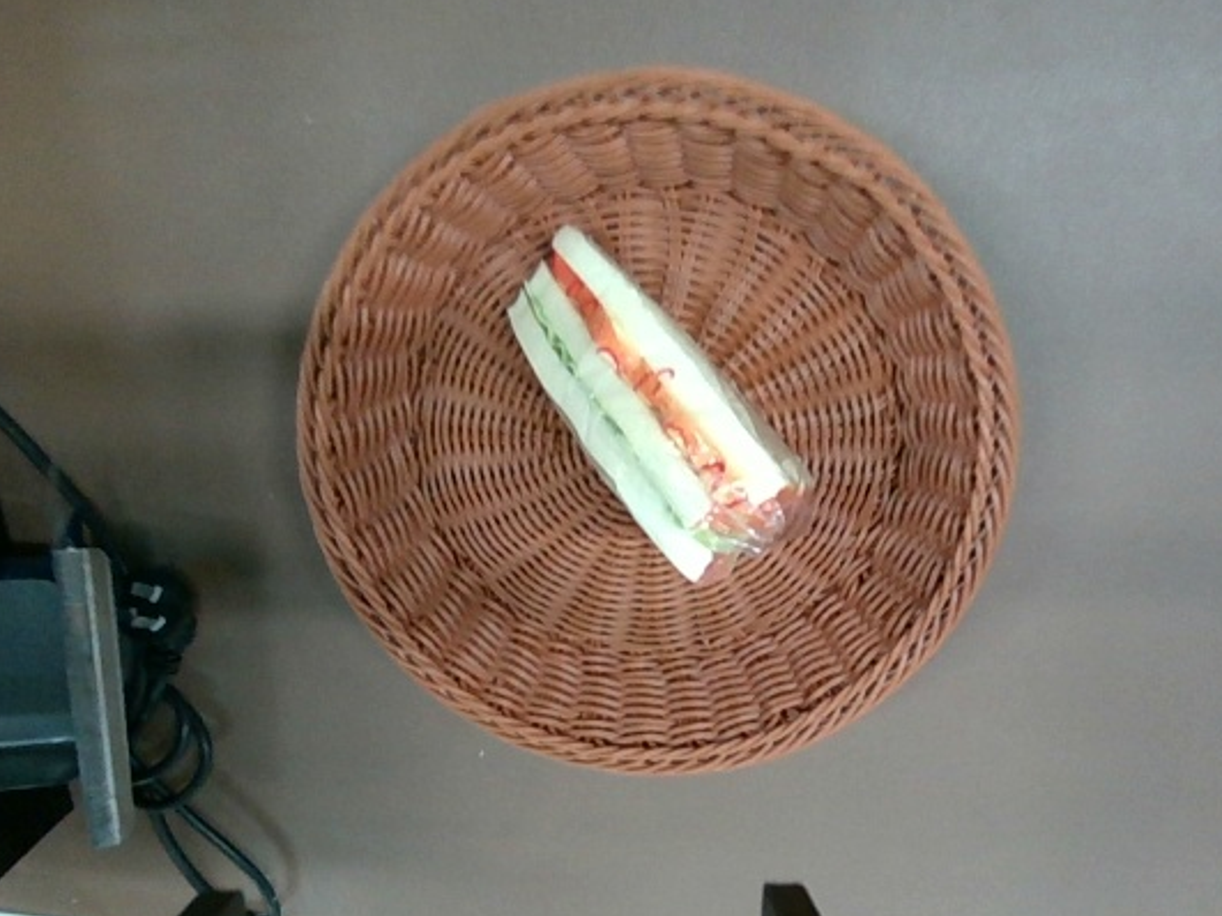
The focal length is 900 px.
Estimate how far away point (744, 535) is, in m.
0.29
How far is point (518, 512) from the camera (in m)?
0.41
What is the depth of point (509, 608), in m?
0.44
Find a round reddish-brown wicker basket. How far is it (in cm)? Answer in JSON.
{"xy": [419, 562], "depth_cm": 41.6}
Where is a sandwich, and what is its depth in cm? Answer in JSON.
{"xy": [654, 413], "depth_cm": 30.7}
